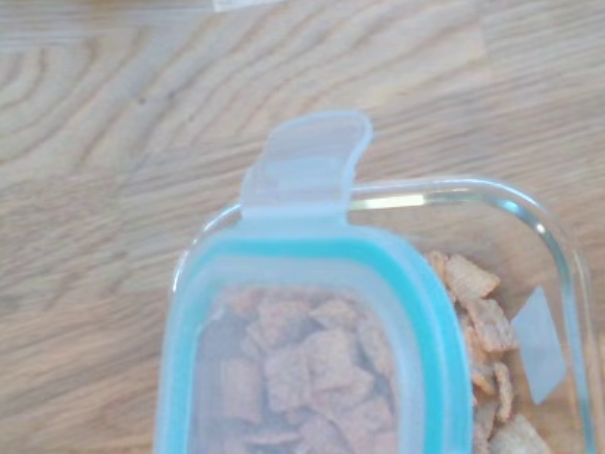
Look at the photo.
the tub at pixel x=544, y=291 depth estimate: 326 millimeters
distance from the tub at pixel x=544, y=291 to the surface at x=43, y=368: 186 millimeters
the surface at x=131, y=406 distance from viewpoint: 321 millimeters
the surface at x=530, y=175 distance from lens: 334 millimeters
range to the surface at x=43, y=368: 323 millimeters
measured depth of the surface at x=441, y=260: 323 millimeters
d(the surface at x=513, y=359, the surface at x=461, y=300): 29 millimeters
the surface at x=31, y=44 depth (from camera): 342 millimeters
